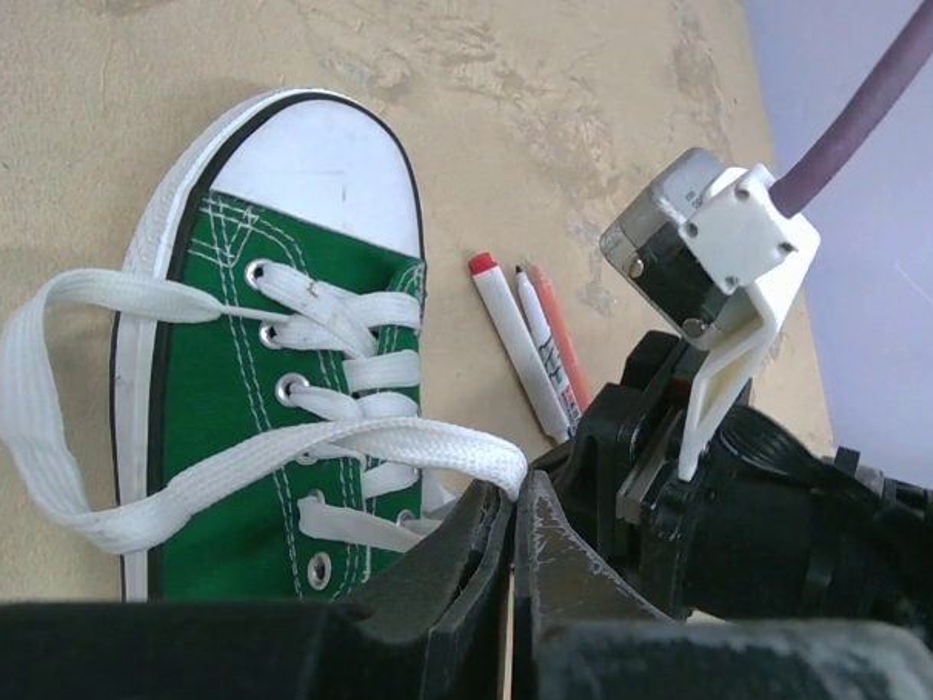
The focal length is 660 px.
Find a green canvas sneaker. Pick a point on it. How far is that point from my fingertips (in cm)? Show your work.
Where the fingertips would meet: pixel (515, 487), depth ≈ 14.8 cm
Green canvas sneaker: pixel (274, 442), depth ≈ 14.8 cm
Forward = object depth - fingertip depth = 14.8 - 14.8 = 0.0 cm
Right of the fingertips ≈ -5.4 cm
Down from the fingertips ≈ -1.0 cm
Total distance = sqrt(forward^2 + right^2 + down^2) = sqrt(0.0^2 + (-5.4)^2 + (-1.0)^2) = 5.5 cm
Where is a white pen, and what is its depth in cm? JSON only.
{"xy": [542, 337], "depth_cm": 32.3}
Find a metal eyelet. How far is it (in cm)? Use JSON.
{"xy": [321, 562], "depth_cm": 17.6}
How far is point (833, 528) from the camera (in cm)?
17.8
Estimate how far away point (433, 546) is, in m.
0.10
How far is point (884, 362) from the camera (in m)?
0.63
